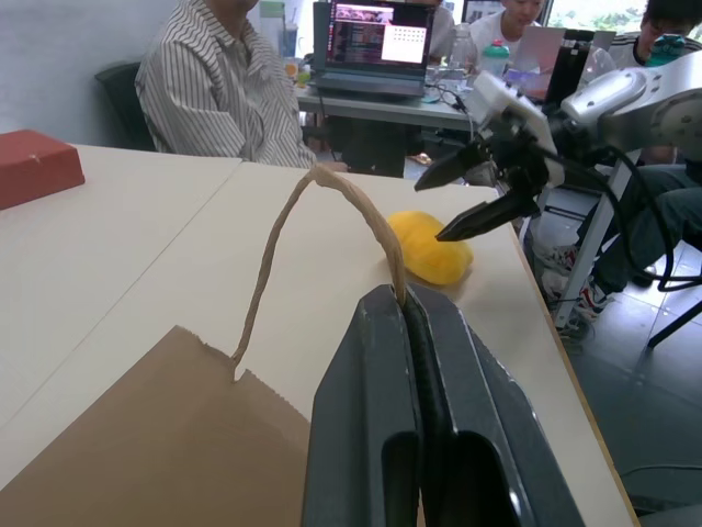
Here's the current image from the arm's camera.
Measured in 3D, the distance from the surface at (132, 289) to the yellow toy located at (429, 247) is 0.306 m.
Measured in 3D, the distance from the surface at (117, 296) to the surface at (134, 298) is 0.017 m.
Measured in 3D, the distance from the surface at (572, 130) to the surface at (361, 201) is 0.329 m.
Measured in 3D, the distance from the surface at (194, 110) to the surface at (589, 136) is 0.841 m.
In this image, the depth of the surface at (132, 289) is roughly 0.444 m.
Of the surface at (194, 110) and the surface at (134, 298), the more remote from the camera is the surface at (194, 110).
The range from the camera to the yellow toy located at (429, 247) is 0.423 m.
